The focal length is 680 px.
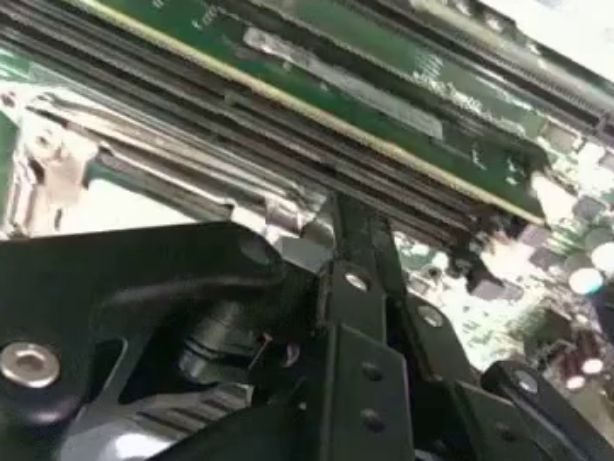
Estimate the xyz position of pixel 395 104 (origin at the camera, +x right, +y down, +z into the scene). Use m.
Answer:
(0.020, -0.028, 0.154)

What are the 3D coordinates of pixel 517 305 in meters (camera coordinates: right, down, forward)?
(0.063, 0.022, 0.200)

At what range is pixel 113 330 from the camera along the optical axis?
0.09 metres

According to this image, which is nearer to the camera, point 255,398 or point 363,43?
point 255,398

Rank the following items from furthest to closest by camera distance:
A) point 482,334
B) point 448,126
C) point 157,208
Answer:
point 482,334 → point 157,208 → point 448,126

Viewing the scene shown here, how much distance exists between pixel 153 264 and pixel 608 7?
68 millimetres

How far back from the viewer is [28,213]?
0.645ft

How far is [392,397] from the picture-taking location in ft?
0.29

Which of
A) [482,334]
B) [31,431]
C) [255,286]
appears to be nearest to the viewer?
[31,431]

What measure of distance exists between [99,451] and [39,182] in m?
0.11

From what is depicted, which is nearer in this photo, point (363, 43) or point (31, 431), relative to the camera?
point (31, 431)

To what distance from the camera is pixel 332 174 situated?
179mm

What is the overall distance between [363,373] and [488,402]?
0.02 metres

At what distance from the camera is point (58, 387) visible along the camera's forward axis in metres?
0.07

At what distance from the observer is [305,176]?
180 millimetres

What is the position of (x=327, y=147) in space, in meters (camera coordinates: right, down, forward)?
(0.005, -0.021, 0.175)

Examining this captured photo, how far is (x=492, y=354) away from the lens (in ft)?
0.70

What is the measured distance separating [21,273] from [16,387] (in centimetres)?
1.9

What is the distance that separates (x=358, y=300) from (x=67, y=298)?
0.165ft

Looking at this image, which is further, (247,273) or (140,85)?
(140,85)

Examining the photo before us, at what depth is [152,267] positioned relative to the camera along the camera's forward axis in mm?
95

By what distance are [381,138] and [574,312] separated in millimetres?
96

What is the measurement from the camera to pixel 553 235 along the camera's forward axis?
0.604 feet
